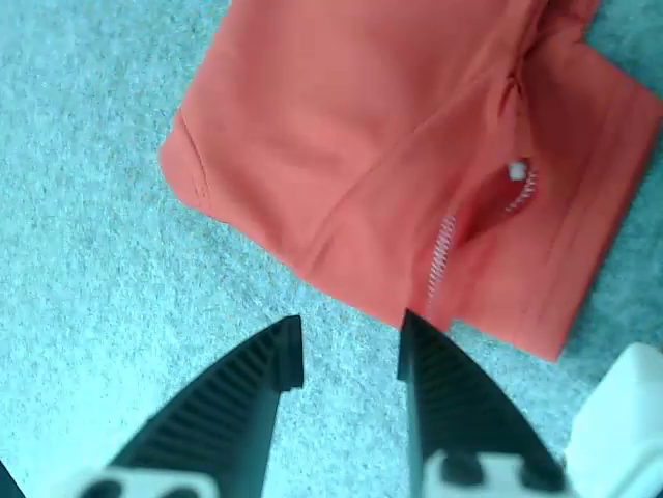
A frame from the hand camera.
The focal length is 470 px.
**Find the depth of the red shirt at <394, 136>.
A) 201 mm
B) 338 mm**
A

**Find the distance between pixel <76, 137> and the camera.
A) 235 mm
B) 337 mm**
B

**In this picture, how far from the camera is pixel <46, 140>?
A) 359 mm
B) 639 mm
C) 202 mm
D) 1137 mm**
A

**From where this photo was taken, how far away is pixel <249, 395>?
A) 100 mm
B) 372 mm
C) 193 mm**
A

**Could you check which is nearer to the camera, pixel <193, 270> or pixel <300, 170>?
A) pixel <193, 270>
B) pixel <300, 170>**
B

